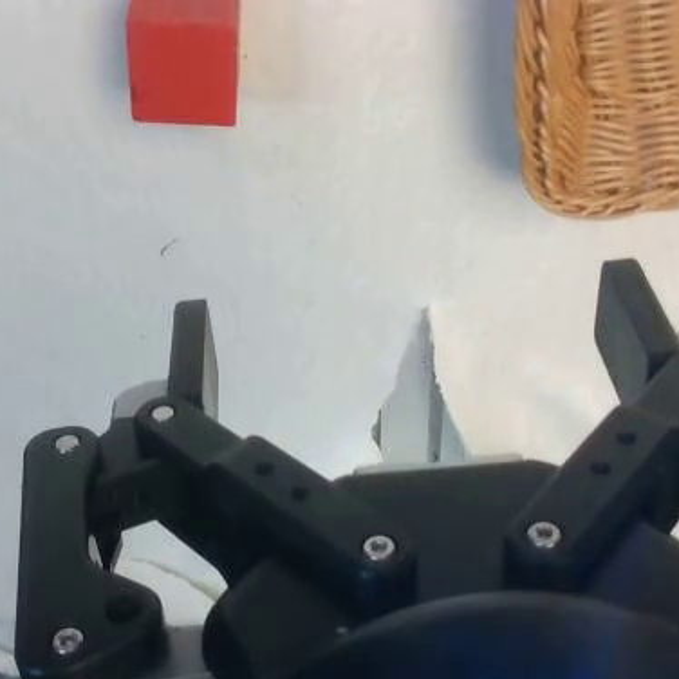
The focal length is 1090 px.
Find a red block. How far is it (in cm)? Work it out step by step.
Location: (181, 40)
Edges: (129, 63), (237, 63)
Size in pixels = 237 - 129 = 108 px
Physical size ~ 4.9 cm
Depth = focal length * physical size / size in pixels = 1090 * 4.9 / 108 = 49.5 cm
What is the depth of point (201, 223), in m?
0.612
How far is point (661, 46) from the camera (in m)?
0.516
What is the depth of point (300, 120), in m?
0.565
